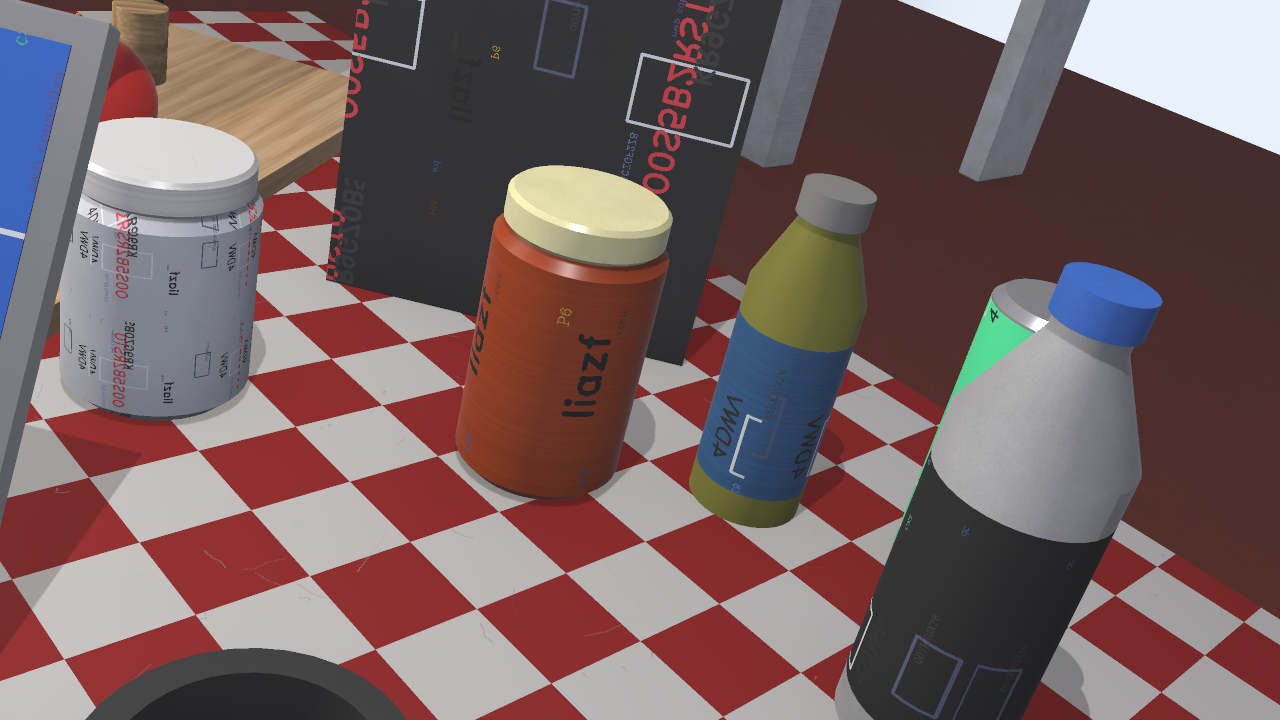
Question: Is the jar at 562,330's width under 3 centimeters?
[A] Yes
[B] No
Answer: B

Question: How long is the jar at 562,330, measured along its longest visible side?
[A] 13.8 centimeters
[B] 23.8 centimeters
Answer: A

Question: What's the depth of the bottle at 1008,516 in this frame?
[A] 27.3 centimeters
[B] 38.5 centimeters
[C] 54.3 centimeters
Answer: B

